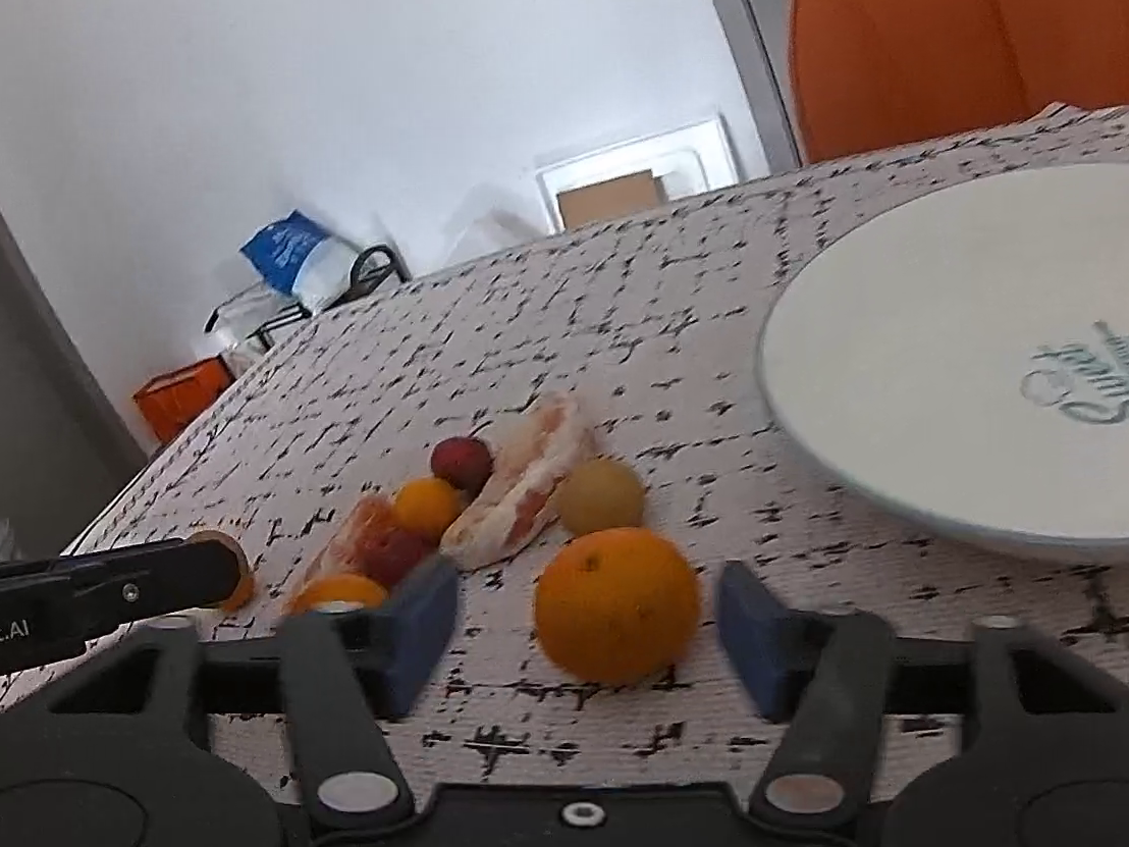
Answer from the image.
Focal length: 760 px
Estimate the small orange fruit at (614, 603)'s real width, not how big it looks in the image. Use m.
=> approx. 0.041 metres
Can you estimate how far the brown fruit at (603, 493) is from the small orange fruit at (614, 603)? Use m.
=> approx. 0.062 metres
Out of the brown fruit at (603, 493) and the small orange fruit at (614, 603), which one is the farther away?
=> the brown fruit
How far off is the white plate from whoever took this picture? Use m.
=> approx. 0.215 metres
